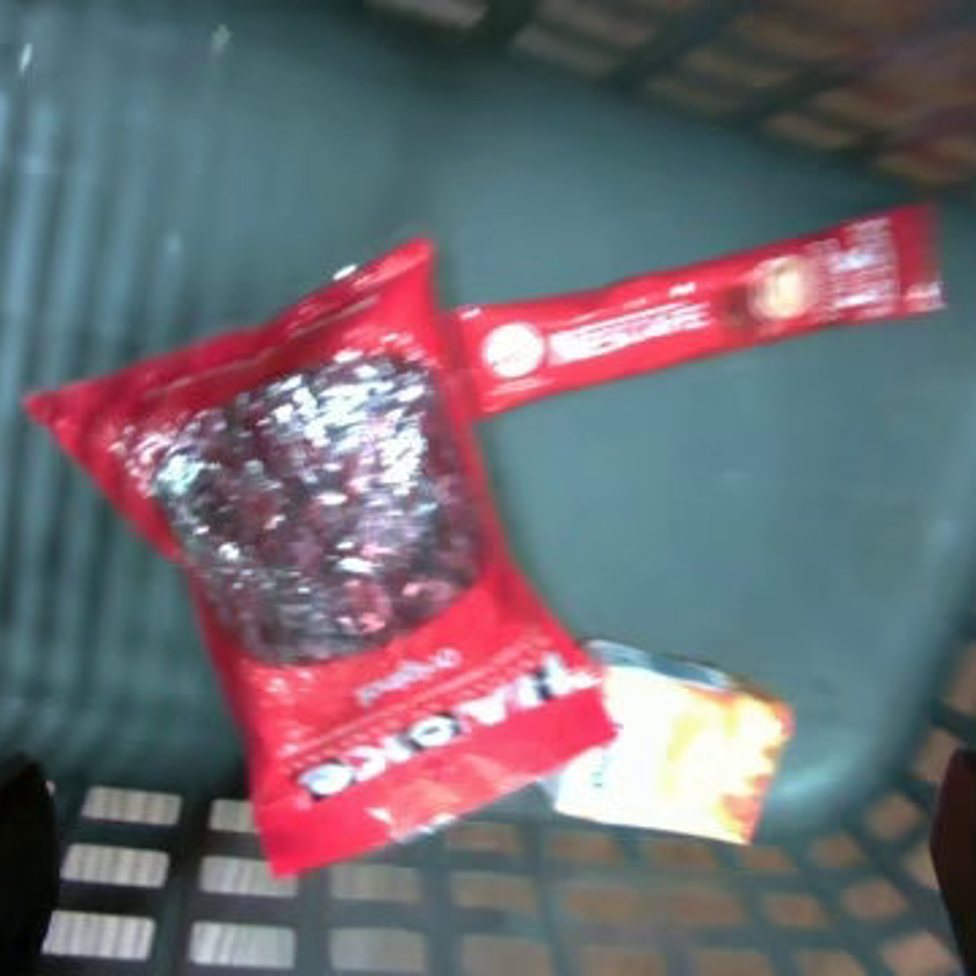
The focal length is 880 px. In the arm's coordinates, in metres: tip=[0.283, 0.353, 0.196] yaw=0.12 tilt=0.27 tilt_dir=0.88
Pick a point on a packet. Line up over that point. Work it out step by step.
Packet: pixel (272, 445)
Going straight down, the gripper lands at: (383, 472)
Offset right in the image: about -0.027 m
Offset up in the image: about 0.008 m
Image right, in the arm's axes = (cos(yaw), sin(yaw)) = (cos(0.12), sin(0.12)) = (0.993, 0.120)
Image up, in the arm's axes = (-sin(yaw), cos(yaw)) = (-0.120, 0.993)
Move = offset right * image right + offset up * image up = -0.027 * (0.993, 0.120) + 0.008 * (-0.120, 0.993) = (-0.028, 0.005) m
Goal = tip + move = (0.283, 0.353) + (-0.028, 0.005) = (0.255, 0.358) m
Length of the move = sqrt((-0.028)^2 + 0.005^2) = 0.028 m
Already lined up (within 0.02 m)? 0.028 >= 0.02, so no
